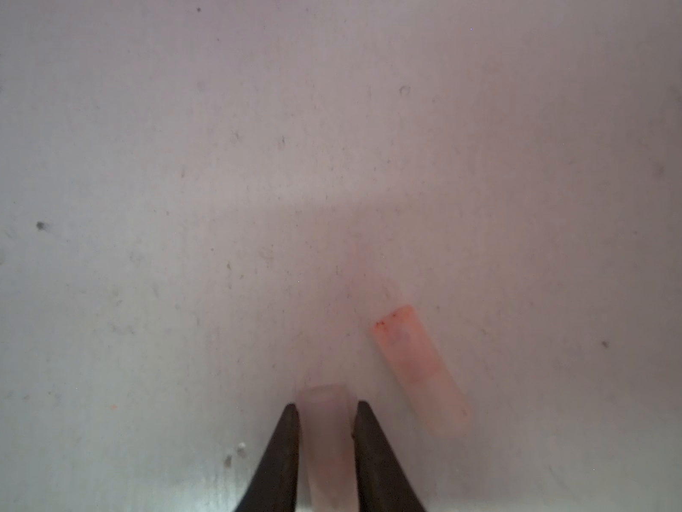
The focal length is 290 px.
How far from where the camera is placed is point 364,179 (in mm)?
105

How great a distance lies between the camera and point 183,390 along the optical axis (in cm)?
9.7

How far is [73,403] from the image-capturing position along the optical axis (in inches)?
3.73

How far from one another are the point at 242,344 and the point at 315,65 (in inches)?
3.99

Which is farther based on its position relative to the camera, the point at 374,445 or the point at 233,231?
the point at 233,231

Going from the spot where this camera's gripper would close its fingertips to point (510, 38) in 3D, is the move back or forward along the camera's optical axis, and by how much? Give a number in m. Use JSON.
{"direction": "forward", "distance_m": 0.018}

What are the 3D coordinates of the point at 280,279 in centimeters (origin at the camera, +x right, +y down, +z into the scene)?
(-2.2, 0.8, 10.1)

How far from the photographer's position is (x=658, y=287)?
4.12 inches

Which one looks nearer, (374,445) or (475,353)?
(374,445)

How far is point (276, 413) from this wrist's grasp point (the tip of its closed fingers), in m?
0.02

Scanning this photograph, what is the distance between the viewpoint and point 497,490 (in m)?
0.10

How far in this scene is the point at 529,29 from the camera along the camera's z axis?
0.370ft

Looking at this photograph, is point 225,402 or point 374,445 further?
point 225,402

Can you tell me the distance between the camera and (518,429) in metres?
0.10

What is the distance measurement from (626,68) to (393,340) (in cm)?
12.6

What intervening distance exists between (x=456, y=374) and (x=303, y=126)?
9.9 cm

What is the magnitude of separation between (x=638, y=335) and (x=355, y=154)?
112 millimetres

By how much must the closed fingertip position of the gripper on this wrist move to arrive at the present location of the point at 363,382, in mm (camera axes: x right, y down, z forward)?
(15, -9, 6)

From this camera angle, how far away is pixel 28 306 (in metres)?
0.10

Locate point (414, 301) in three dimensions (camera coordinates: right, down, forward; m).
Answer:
(0.025, 0.015, 0.102)

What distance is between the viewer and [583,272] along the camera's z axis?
0.10 metres

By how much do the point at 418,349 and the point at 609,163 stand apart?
0.09 m

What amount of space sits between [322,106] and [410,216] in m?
0.05

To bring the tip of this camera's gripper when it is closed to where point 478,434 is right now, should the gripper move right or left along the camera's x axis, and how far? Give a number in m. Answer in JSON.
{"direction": "right", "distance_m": 0.053}

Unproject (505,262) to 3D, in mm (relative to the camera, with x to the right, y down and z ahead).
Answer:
(57, 2, 104)
